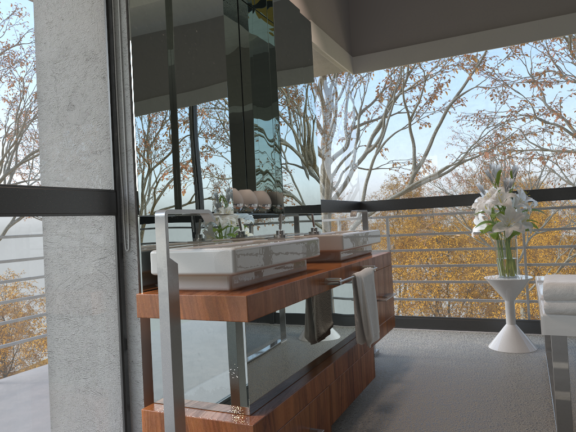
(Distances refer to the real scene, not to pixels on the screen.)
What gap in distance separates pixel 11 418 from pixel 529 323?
204 inches

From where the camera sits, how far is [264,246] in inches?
71.1

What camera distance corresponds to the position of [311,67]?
3.43 metres

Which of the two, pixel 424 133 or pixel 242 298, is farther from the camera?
pixel 424 133

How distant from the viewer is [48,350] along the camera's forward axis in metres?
5.14

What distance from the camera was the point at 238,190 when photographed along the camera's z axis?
2669 millimetres

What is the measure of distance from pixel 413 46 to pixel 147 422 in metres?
3.49

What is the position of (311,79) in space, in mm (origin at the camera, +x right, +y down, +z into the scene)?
(159, -901, 3404)

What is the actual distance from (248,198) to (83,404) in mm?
3380

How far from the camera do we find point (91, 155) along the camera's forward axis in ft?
18.7

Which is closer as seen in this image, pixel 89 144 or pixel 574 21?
pixel 574 21

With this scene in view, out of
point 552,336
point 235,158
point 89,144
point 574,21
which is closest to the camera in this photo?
point 552,336

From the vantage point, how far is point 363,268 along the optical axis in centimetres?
262

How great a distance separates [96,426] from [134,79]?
4414 millimetres

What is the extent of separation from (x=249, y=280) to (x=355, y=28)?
10.5 feet

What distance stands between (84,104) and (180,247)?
4.53 meters

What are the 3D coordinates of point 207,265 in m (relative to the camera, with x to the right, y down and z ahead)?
(-0.27, 0.18, 1.66)

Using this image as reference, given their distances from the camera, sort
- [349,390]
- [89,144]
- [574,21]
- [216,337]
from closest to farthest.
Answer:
[216,337], [349,390], [574,21], [89,144]

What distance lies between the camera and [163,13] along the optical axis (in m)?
2.01

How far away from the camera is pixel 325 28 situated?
3.76 meters

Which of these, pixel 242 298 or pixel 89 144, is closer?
pixel 242 298

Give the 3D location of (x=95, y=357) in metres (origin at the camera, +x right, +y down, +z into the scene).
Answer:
(-1.93, 1.47, 4.99)

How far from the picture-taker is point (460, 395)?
256 centimetres
